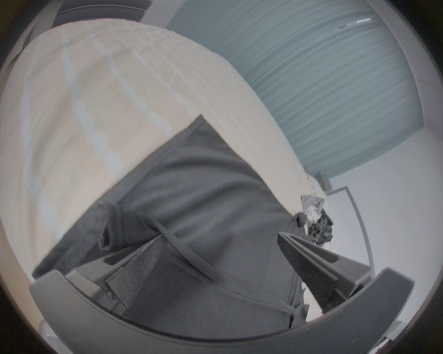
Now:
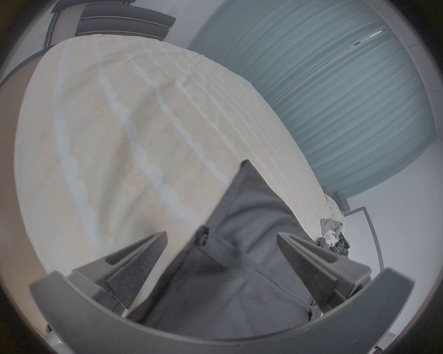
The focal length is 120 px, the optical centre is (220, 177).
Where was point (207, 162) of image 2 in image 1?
[148, 113]
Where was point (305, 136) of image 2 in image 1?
[286, 116]
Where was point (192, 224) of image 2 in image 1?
[115, 168]
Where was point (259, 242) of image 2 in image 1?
[210, 200]
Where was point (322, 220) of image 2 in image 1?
[302, 196]
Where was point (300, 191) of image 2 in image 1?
[275, 162]
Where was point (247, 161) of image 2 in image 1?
[200, 116]
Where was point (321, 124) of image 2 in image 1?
[301, 104]
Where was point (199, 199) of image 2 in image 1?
[131, 145]
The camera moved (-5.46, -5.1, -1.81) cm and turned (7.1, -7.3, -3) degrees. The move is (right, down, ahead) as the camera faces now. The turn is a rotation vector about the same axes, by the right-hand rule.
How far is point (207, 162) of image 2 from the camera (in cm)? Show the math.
Same point in image 1: (148, 113)
Lens distortion: too large to triangulate
Depth ≈ 17.6 cm
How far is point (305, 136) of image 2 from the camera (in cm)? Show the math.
Same point in image 1: (286, 116)
Lens distortion: too large to triangulate
Depth ≈ 126.4 cm
